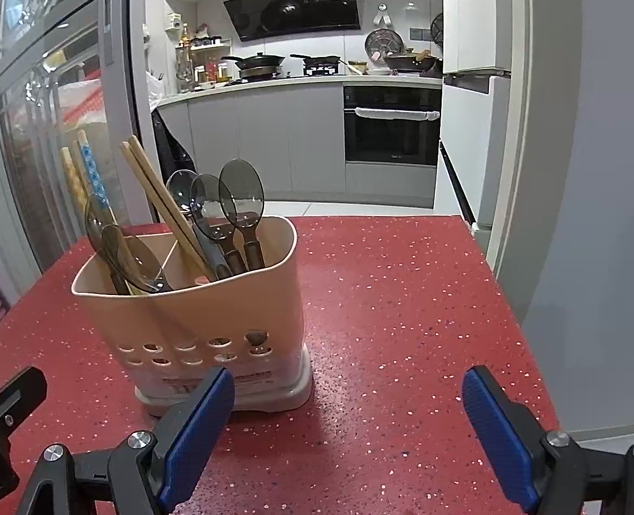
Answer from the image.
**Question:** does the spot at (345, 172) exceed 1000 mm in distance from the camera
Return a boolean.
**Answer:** true

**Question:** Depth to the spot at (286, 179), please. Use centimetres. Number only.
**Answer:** 203.7

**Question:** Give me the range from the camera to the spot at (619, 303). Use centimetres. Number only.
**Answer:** 37.4

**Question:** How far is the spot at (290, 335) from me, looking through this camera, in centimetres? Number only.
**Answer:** 21.4

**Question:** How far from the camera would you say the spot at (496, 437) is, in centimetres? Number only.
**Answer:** 7.4

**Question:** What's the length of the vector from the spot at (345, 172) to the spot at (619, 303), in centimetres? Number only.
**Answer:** 167.9

